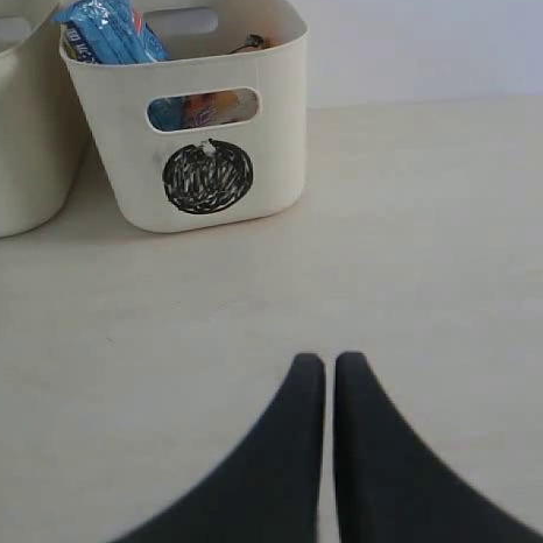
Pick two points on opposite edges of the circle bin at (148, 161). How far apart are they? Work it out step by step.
Actual size ≈ 15.8 cm
Edge pixels: (83, 107), (305, 107)
Apparent size = 305 - 83 = 222 px
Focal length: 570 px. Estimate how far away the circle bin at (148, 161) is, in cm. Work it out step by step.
Depth = focal length × actual size / apparent size = 570 × 15.8 / 222 = 40.6 cm
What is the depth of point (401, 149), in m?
0.58
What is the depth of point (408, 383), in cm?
34.2
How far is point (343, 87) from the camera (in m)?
0.65
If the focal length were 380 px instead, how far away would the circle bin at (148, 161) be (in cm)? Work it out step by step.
Depth = focal length × actual size / apparent size = 380 × 15.8 / 222 = 27.0 cm
